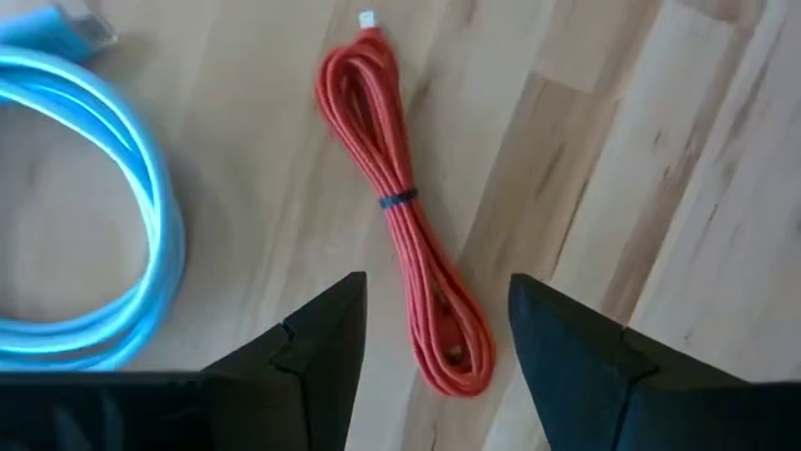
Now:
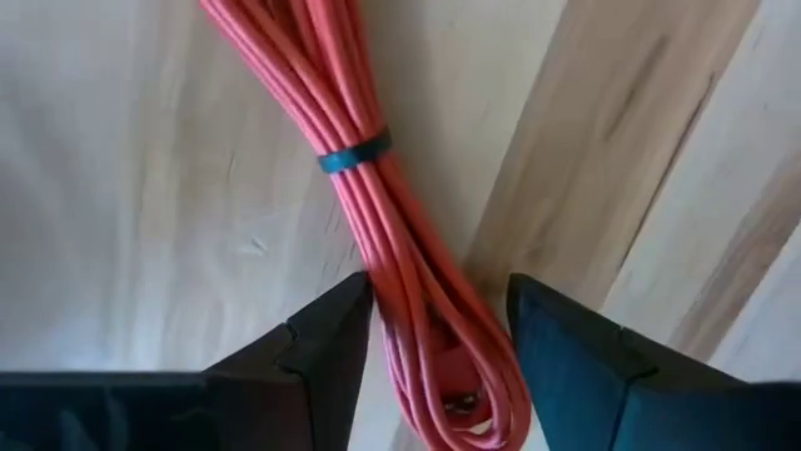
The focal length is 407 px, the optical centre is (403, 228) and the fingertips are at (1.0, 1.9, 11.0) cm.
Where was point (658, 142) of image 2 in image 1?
[561, 206]
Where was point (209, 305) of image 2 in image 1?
[307, 282]
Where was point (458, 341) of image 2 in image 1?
[451, 311]
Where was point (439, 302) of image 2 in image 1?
[442, 285]
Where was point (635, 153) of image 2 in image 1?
[549, 210]
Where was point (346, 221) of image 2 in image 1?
[391, 236]
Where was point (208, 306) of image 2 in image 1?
[306, 283]
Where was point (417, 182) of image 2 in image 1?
[427, 219]
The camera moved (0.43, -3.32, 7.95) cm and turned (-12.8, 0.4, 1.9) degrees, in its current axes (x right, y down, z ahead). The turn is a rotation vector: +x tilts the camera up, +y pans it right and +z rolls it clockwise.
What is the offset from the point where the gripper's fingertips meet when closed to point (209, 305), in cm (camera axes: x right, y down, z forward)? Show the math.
In image 1: (307, 282)
Lens distortion: small
Without the rotation = (307, 282) rotated by (12.8, -0.4, -1.9) degrees = (305, 194)
Disparity in y = 194 − 305 = -111 px
Pixels from centre = 194 − 228 = -34 px
Depth = (focal length × move down − pixels from centre × move ahead) ÷ disparity = (407 × (-3.32) − (-34) × 7.95) ÷ (-111) = (-1351.24 − (-270.3)) ÷ (-111) = -1080.94 ÷ (-111) = 9.7 cm
Right of the camera = (x − centre x) × depth ÷ focal length = (209 − 403) × 9.7 ÷ 407 = -4.6 cm
Down from the camera = (y − centre y) × depth ÷ focal length = (305 − 228) × 9.7 ÷ 407 = 1.8 cm
Offset = (right, down, depth) − fingertips = (-4.6, 1.8, 9.7) − (1.0, 1.9, 11.0) = (-5.6, -0.1, -1.3) cm
Between the fingers? no
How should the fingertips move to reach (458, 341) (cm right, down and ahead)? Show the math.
In image 1: (451, 311)
Lens distortion: small
Without the rotation = (451, 311) rotated by (12.8, -0.4, -1.9) degrees = (448, 217)
Disparity in y = 217 − 341 = -124 px
Pixels from centre = 217 − 228 = -11 px
Depth = (focal length × move down − pixels from centre × move ahead) ÷ disparity = (407 × (-3.32) − (-11) × 7.95) ÷ (-124) = (-1351.24 − (-87.45)) ÷ (-124) = -1263.79 ÷ (-124) = 10.2 cm
Right of the camera = (x − centre x) × depth ÷ focal length = (458 − 403) × 10.2 ÷ 407 = 1.4 cm
Down from the camera = (y − centre y) × depth ÷ focal length = (341 − 228) × 10.2 ÷ 407 = 2.8 cm
Offset = (right, down, depth) − fingertips = (1.4, 2.8, 10.2) − (1.0, 1.9, 11.0) = (0.4, 0.9, -0.8) cm
Between the fingers? yes
